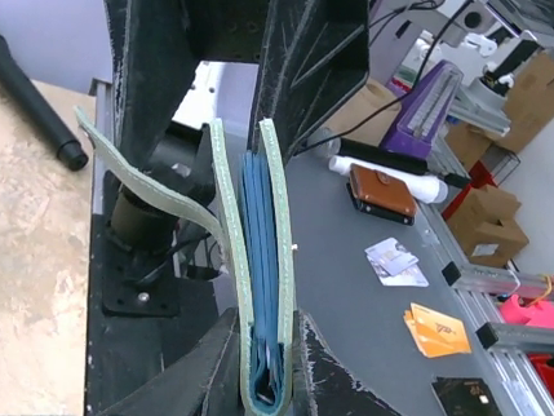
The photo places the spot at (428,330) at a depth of 63.2 cm.
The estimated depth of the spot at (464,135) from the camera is 255.8 cm.
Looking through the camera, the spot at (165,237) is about 50.3 cm away.
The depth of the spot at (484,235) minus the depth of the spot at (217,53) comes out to 230.8 cm.
